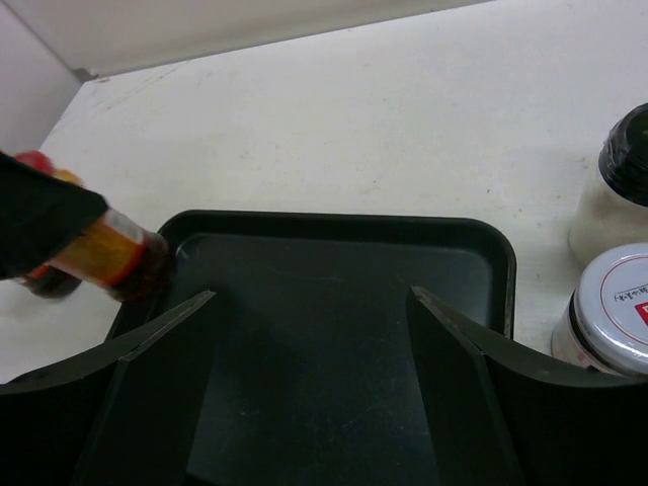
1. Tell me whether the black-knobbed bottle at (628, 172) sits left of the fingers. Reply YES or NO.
NO
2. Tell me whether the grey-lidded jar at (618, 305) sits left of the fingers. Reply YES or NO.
NO
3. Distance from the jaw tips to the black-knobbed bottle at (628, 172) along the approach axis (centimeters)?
Around 7.6cm forward.
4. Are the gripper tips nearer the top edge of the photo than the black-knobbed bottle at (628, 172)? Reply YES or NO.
NO.
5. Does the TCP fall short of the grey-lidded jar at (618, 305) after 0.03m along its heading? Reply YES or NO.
NO
